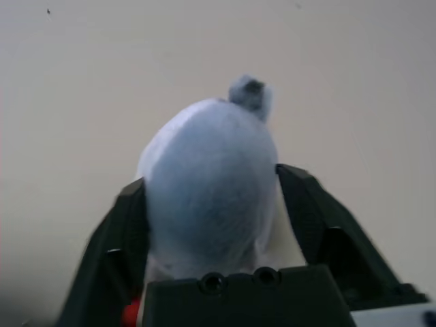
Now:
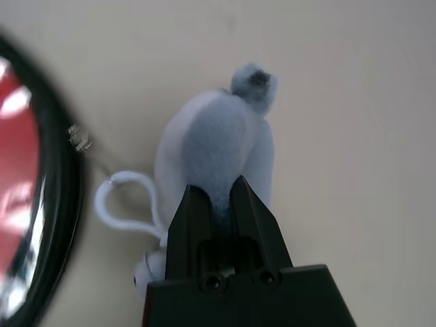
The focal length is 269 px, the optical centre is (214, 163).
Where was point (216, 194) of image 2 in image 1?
moved
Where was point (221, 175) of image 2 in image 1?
moved
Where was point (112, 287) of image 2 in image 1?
out of view
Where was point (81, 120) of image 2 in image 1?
out of view
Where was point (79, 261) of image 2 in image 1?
out of view
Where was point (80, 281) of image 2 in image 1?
out of view
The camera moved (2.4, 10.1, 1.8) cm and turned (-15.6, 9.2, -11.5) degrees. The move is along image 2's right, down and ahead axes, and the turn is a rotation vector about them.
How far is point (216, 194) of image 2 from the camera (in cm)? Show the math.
In image 1: it moved, so can't triangulate
Depth ≈ 11.5 cm
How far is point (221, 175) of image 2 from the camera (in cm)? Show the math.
In image 1: it moved, so can't triangulate
Depth ≈ 11.7 cm
